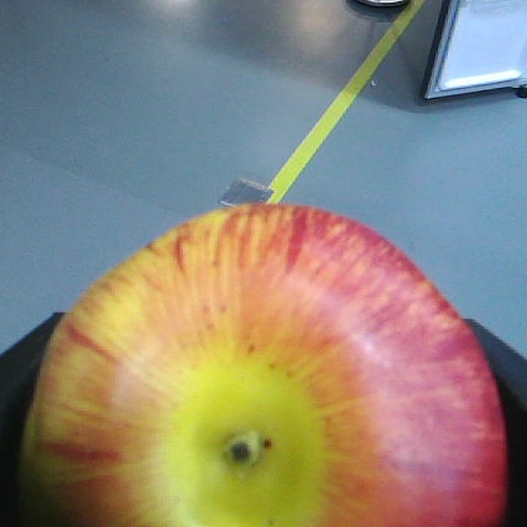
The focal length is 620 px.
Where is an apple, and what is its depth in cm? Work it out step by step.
Location: (266, 370)
Opposite edges: (42, 365), (487, 365)
Apparent span = 487 - 42 = 445 px
Actual span ≈ 6.6 cm
Distance from the camera = focal length × actual span / apparent span = 620 × 6.6 / 445 = 9.2 cm
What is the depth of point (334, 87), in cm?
212.4
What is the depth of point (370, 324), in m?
0.089
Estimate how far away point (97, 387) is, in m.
0.086
